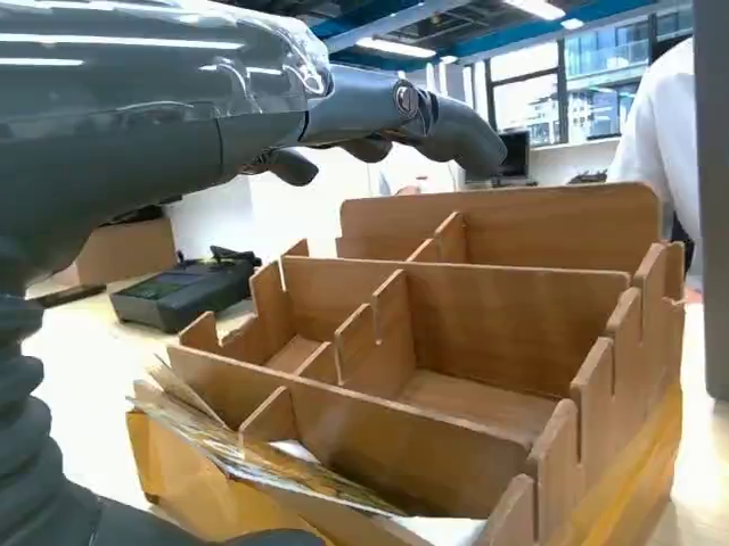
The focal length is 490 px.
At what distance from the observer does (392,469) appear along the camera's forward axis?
16.0 centimetres

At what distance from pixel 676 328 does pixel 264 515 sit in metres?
0.168

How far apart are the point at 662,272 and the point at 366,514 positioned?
0.425 feet

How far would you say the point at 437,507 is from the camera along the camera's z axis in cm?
15.2

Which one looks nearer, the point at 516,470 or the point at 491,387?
the point at 516,470

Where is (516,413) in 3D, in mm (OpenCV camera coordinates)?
(62, 57, 195)

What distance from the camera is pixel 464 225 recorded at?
0.848 ft

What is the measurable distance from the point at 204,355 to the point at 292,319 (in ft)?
0.277

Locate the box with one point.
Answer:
(481,341)

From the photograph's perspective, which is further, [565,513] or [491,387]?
[491,387]

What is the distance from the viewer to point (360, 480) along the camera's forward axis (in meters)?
0.172

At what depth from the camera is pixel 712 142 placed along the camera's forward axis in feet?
0.730

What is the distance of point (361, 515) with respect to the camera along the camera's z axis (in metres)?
0.125

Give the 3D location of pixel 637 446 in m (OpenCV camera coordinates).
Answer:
(0.095, 0.061, 0.166)

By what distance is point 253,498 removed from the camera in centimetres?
16.7

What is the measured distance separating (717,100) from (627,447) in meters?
0.165

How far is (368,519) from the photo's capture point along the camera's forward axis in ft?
0.405
